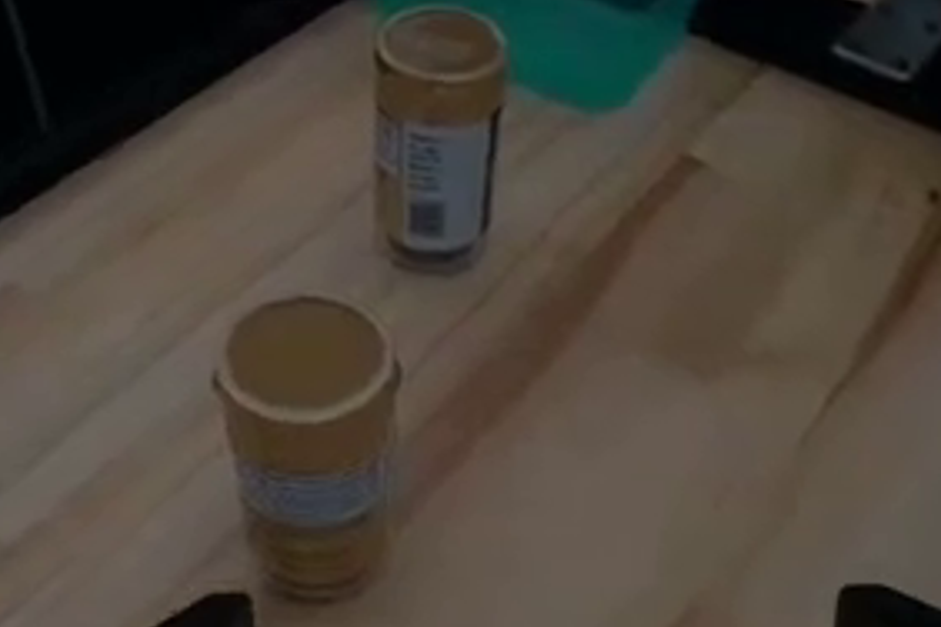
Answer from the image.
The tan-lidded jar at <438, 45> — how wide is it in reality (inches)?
2.1

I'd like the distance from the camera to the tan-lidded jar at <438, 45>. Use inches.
18.5

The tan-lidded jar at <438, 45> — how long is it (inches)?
4.7

